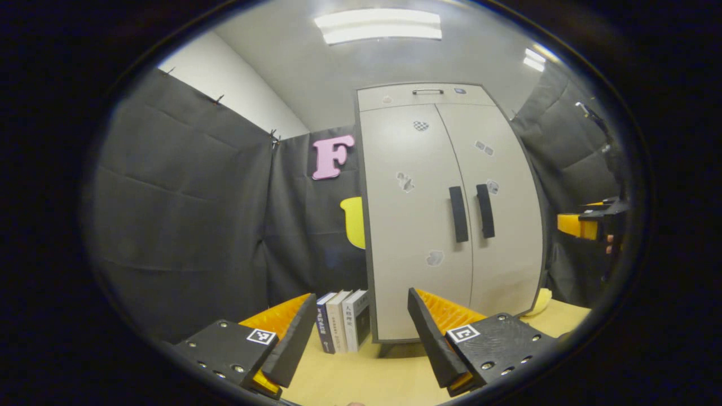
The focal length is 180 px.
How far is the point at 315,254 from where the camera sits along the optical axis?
108.4 centimetres

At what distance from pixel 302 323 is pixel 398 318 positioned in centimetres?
46.6

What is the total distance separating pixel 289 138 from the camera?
133.8 centimetres

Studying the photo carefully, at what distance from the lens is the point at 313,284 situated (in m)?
1.051

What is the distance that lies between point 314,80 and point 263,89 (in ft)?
2.205

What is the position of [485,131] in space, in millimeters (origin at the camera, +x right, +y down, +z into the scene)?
(433, -284, 456)

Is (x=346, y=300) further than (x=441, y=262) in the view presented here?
Yes

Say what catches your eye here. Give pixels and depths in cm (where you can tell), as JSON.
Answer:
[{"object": "wooden table", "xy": [366, 378]}, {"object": "pale grey double-door shoe cabinet", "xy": [445, 215], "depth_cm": 44.8}]

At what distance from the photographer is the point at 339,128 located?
128.4 centimetres

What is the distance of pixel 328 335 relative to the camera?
0.527 meters

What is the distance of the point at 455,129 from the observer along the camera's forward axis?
48.5 centimetres

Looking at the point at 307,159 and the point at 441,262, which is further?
the point at 307,159

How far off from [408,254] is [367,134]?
17.37 inches

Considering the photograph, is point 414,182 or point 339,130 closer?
point 414,182

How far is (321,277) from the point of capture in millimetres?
1050

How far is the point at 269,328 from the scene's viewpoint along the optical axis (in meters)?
0.077

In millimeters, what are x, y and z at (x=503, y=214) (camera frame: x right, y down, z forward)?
(425, 32, 402)

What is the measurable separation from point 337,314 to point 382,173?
22.32 inches
